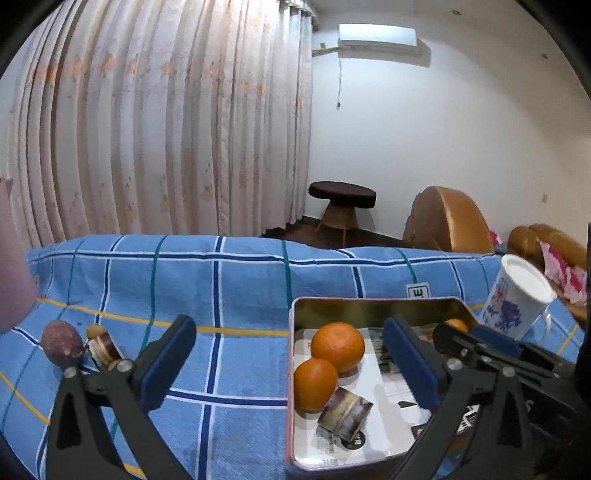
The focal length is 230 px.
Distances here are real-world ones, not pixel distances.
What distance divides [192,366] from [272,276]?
0.12 metres

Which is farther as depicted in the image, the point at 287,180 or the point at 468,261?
the point at 287,180

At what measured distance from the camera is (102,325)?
0.18m

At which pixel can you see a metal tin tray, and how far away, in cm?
[369, 305], 20.7 cm

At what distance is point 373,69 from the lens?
1.62m

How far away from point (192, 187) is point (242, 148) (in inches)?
19.24

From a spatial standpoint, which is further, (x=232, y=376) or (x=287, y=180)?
(x=287, y=180)

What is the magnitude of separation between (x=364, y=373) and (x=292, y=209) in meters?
2.20

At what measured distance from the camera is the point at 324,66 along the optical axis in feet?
5.89

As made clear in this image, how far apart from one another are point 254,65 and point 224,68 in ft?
1.03

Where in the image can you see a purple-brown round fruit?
[62,343]

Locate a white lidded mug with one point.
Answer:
(517, 299)

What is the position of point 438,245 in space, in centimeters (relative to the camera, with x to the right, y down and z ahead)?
(79.9, -3.6, 101.4)

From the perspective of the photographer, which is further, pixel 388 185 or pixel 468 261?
pixel 388 185

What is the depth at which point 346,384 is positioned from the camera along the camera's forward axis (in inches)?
6.59

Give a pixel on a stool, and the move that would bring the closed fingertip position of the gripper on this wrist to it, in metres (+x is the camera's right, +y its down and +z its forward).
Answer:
(342, 199), offset (0.444, -0.472, 1.677)

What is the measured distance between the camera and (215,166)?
1.25 meters

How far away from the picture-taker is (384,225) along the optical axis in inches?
90.85

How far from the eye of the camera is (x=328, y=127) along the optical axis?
6.897ft

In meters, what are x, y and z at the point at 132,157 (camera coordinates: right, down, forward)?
(-0.720, -0.437, 0.787)

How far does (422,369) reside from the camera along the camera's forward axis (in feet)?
0.22
